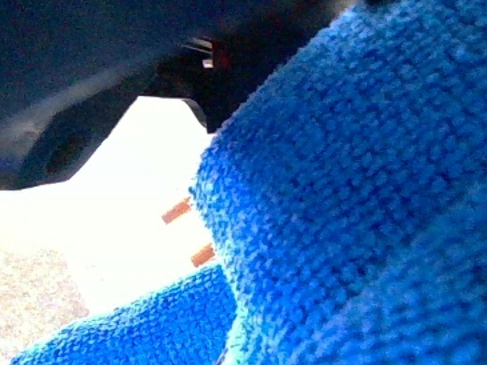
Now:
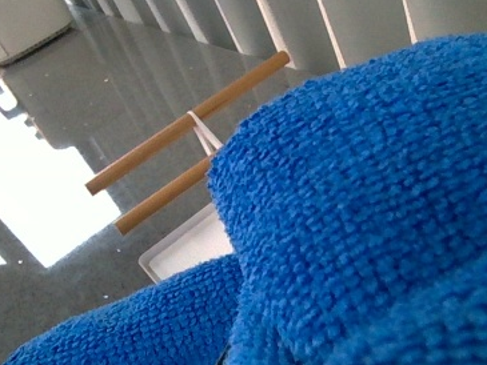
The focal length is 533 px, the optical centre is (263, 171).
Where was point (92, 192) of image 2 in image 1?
[166, 221]
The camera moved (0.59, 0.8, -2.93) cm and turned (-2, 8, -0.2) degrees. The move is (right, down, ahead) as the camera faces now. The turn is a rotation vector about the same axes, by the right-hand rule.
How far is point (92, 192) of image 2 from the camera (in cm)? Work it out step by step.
Match in image 1: (166, 221)
Lens distortion: small
With the camera's turn undone = (166, 221) rotated by (2, -8, 0.2) degrees = (87, 203)
Shift in y = 203 − 192 = 11 px
Pixels from centre = 203 − 171 = 32 px
Depth = (focal length × move down − pixels from centre × move ahead) / shift = (533 × 0.8 − 32 × (-2.93)) / 11 = (426.4 − (-93.76)) / 11 = 520.16 / 11 = 47.3 cm
